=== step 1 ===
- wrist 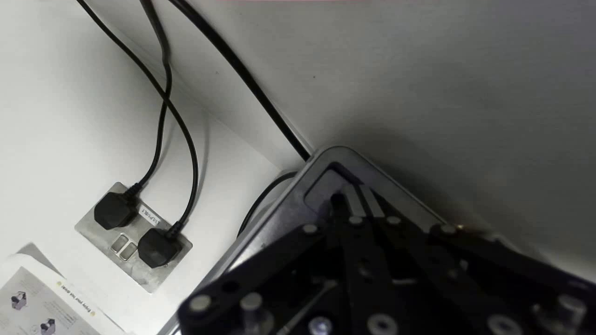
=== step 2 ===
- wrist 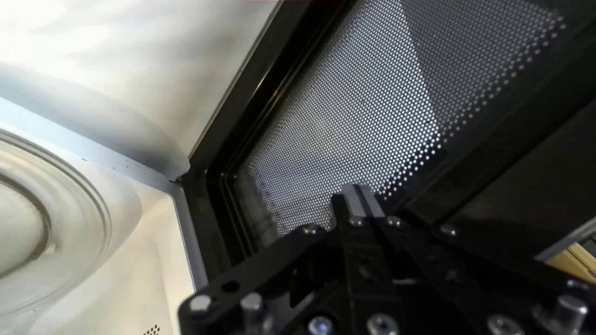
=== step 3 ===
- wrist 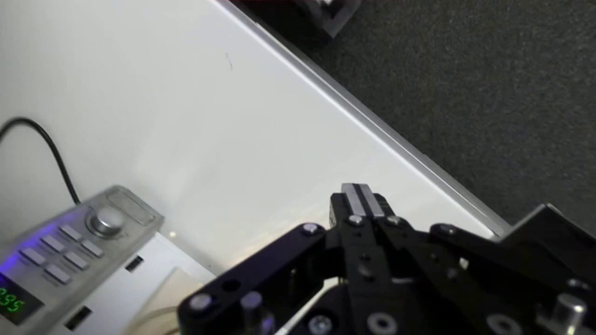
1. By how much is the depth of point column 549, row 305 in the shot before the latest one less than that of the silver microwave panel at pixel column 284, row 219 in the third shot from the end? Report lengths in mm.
72 mm
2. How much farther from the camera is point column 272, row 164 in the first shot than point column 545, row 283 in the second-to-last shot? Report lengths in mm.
400 mm
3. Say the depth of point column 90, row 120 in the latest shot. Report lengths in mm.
436 mm
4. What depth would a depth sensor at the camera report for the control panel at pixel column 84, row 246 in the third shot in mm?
337 mm
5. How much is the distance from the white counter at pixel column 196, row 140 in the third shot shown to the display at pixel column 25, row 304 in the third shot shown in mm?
238 mm
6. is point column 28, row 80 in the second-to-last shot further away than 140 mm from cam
yes
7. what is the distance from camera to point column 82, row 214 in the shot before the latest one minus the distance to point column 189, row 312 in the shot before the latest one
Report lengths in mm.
199 mm
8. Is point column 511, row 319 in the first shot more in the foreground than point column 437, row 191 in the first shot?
yes
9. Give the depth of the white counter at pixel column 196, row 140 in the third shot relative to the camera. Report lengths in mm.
425 mm
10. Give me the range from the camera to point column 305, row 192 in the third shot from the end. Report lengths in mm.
167 mm
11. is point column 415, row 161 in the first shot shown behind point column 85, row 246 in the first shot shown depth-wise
no
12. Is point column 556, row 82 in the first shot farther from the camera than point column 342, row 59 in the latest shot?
no
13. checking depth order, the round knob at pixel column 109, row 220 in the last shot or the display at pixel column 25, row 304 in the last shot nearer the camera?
the display
